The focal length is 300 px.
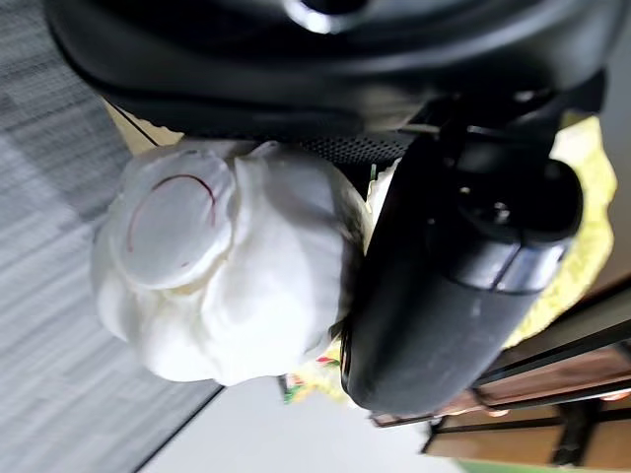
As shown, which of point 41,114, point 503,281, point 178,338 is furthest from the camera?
point 41,114

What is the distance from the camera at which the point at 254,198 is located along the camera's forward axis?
70 millimetres

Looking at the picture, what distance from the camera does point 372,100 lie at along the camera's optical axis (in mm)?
59

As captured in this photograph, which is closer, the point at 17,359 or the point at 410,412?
the point at 410,412

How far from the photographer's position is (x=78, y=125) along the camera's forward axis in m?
0.728

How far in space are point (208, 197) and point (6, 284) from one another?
116.5cm

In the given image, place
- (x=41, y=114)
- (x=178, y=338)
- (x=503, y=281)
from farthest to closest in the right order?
(x=41, y=114), (x=178, y=338), (x=503, y=281)

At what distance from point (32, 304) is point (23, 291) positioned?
0.241 ft

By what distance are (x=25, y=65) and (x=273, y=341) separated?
89.4 centimetres

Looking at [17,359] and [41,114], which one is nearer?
[41,114]

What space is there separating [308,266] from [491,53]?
51mm

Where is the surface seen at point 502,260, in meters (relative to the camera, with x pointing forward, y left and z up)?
(0.047, -0.027, -0.002)

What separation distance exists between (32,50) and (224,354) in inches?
34.80

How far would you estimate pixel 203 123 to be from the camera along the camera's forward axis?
0.071 metres

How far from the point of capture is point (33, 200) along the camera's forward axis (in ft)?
2.471

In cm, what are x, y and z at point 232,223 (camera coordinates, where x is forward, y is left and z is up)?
(6.9, 2.3, 0.6)

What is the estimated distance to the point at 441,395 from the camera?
6.8cm

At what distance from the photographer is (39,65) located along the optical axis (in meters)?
0.608

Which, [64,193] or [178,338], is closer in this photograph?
[178,338]

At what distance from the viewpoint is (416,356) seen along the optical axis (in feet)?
0.203

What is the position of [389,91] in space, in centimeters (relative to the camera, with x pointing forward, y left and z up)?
(5.7, -1.1, 3.0)

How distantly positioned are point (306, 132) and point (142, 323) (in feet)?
0.196

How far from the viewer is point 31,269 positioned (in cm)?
85.4
